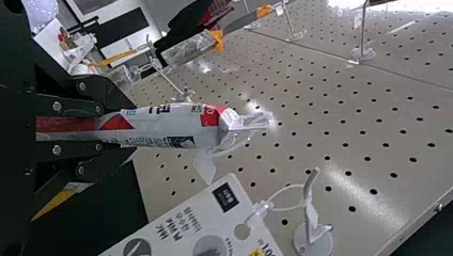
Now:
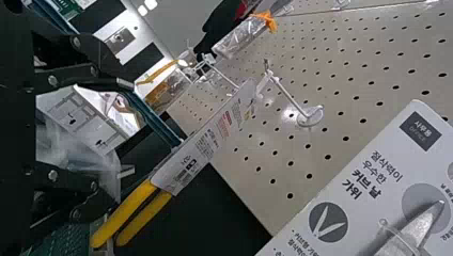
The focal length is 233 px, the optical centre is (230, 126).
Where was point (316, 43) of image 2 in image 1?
[260, 69]
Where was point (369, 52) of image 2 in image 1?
[291, 94]
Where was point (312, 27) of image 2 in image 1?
[264, 51]
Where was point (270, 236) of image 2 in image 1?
hidden
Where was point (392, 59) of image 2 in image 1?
[304, 106]
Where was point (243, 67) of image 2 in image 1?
[195, 73]
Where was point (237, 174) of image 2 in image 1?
[149, 179]
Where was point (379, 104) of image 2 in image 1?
[276, 145]
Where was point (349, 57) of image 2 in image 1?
[277, 93]
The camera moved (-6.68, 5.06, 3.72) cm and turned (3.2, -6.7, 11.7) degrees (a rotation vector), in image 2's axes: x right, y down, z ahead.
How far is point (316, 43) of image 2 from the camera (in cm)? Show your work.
In image 1: (260, 69)
Lens distortion: small
Corrected for the turn = (260, 69) rotated by (-3.2, 6.7, -11.7) degrees = (276, 74)
Shift in x = 276 - 316 = -40 px
Pixels from centre = 276 - 230 = 46 px
Depth = (focal length * move right - pixels from centre * move ahead) / shift = (233 * (-6.68) - 46 * 3.72) / (-40) = (-1556.44 - 171.12) / (-40) = -1727.56 / (-40) = 43.2 cm
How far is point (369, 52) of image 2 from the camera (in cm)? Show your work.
In image 1: (291, 94)
Lens distortion: small
Corrected for the turn = (291, 94) rotated by (-3.2, 6.7, -11.7) degrees = (314, 91)
Shift in x = 314 - 369 = -55 px
Pixels from centre = 314 - 230 = 84 px
Depth = (focal length * move right - pixels from centre * move ahead) / shift = (233 * (-6.68) - 84 * 3.72) / (-55) = (-1556.44 - 312.48) / (-55) = -1868.92 / (-55) = 34.0 cm
